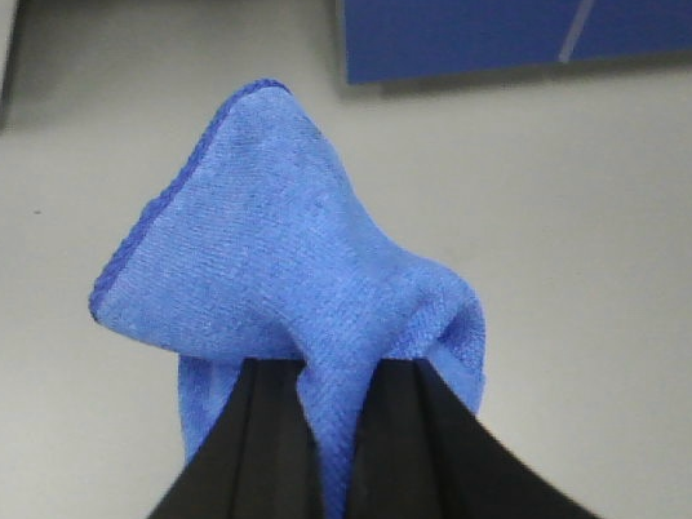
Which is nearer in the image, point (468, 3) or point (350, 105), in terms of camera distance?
point (468, 3)

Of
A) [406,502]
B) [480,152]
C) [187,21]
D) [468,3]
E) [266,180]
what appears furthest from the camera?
[187,21]

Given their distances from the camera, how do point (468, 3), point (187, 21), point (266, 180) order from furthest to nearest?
point (187, 21)
point (468, 3)
point (266, 180)

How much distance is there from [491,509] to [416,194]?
107.9cm

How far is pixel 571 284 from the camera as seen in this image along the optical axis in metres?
1.061

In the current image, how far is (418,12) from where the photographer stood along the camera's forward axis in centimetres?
99.1

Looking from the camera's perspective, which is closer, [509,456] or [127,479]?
[509,456]

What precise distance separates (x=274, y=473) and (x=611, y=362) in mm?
1024

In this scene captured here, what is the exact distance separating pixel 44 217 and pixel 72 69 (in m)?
0.331

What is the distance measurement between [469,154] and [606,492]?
1.917ft

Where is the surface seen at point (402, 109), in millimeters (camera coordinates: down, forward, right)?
(-284, 1205, 107)

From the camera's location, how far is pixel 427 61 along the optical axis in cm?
110.4

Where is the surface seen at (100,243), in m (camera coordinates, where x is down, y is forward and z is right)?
(-0.029, 1.148, -0.438)

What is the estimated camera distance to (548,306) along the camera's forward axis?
3.450 ft

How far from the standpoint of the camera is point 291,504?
0.270 feet

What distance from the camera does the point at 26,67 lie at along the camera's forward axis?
1303mm

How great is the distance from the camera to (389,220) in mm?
1115

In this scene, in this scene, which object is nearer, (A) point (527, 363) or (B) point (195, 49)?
(A) point (527, 363)

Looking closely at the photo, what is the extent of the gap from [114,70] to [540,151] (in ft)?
2.774

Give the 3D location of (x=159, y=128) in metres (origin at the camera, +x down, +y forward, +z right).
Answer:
(-0.253, 1.228, -0.358)

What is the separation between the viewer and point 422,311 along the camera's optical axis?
13.0cm

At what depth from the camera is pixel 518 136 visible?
1166 mm

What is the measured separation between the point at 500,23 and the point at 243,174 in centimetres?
99.2
